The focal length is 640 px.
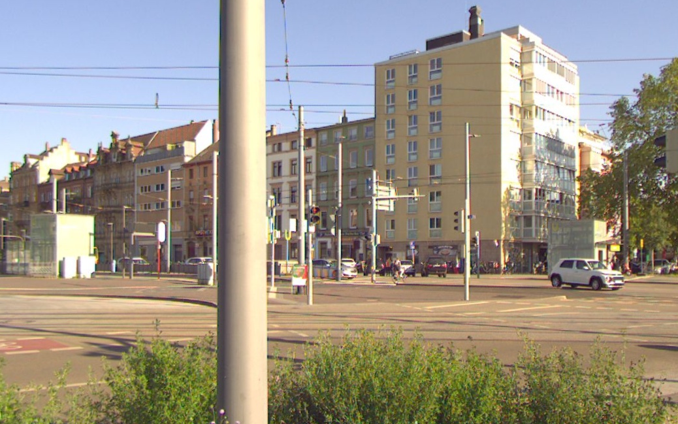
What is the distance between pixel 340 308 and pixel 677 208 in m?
52.0

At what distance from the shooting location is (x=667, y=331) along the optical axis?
499 inches

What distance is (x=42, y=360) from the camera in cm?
892

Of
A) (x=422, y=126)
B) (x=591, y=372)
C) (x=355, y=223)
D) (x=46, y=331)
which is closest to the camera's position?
(x=591, y=372)

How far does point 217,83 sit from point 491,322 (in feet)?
38.9

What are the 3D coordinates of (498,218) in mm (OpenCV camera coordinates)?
(15610, 651, 63320)

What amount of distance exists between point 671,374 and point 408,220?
61962mm

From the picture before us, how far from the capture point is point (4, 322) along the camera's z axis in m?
13.8

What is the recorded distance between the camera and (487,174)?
64.0 meters

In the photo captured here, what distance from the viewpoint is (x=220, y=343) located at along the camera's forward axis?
35.7 feet

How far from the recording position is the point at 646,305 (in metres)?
19.3

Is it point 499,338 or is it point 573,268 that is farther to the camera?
point 573,268

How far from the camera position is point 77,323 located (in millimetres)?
13813

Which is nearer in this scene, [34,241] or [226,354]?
[226,354]

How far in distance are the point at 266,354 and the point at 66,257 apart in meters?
37.0

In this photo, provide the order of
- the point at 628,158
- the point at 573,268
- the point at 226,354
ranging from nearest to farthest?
the point at 226,354 → the point at 573,268 → the point at 628,158

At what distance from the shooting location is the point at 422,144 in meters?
69.2

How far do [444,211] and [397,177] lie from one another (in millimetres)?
7099

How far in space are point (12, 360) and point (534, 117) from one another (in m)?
64.3

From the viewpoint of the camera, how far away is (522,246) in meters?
67.6

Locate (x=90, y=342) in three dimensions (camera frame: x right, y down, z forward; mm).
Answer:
(-4256, 2135, 10869)

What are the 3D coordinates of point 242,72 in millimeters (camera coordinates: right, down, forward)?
(-534, -731, 3572)
